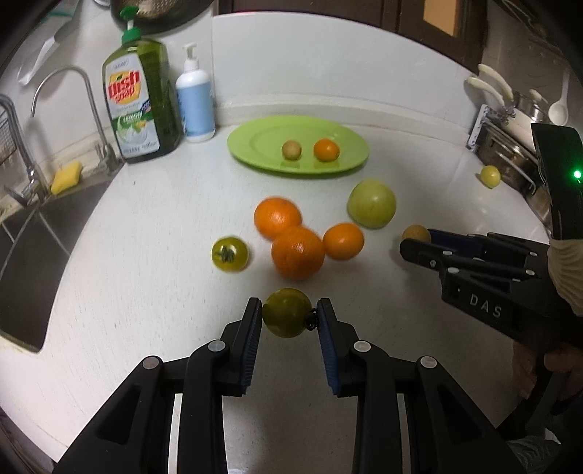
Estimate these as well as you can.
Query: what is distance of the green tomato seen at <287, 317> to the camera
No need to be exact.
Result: 11 centimetres.
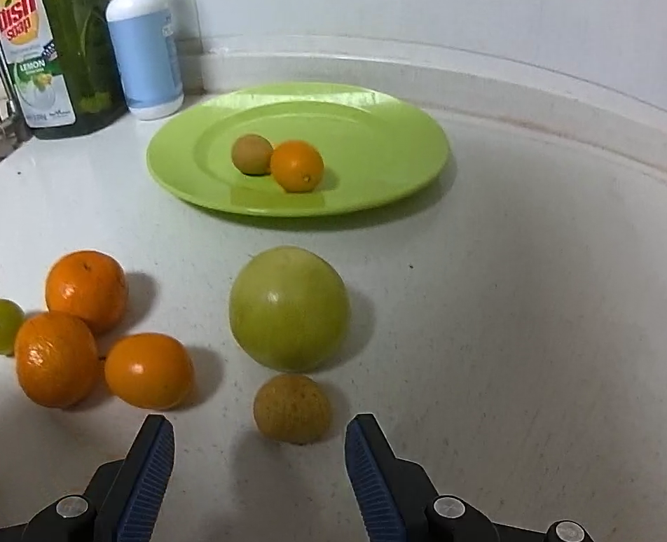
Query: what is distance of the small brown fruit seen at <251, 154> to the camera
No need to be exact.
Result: 27 centimetres.
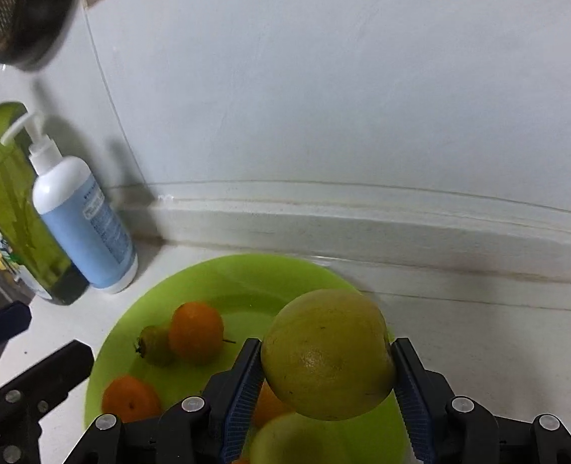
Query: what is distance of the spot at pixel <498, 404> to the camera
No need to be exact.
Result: 13 centimetres.
